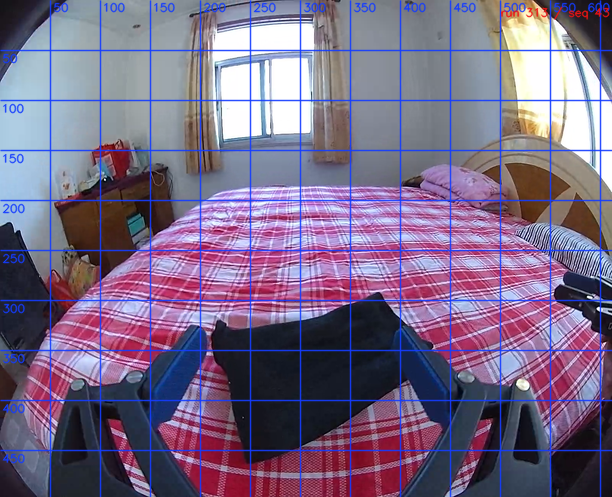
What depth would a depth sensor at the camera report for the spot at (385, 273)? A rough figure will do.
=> about 0.46 m
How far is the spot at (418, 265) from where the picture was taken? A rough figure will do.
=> about 0.48 m
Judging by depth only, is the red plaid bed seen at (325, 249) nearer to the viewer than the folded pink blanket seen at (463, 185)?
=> yes
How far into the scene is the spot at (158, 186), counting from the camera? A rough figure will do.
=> about 1.75 m
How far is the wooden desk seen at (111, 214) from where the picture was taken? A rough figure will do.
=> about 1.19 m
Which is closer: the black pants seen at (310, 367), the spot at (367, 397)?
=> the spot at (367, 397)
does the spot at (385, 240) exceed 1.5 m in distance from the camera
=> no
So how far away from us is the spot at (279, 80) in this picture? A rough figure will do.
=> about 1.64 m
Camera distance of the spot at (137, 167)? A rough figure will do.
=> about 1.65 m
